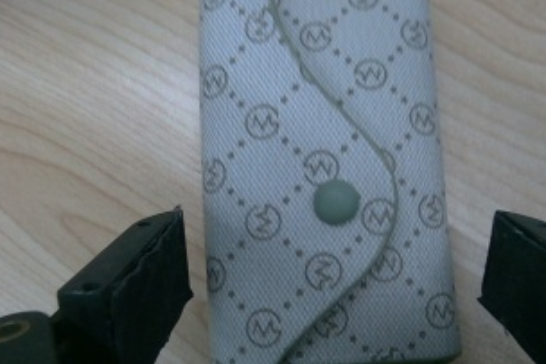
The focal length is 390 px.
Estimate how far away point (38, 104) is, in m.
0.12
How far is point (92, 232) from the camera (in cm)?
11.7
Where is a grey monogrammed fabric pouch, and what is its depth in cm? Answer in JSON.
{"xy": [331, 286], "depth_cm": 8.9}
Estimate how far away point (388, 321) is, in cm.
9.2
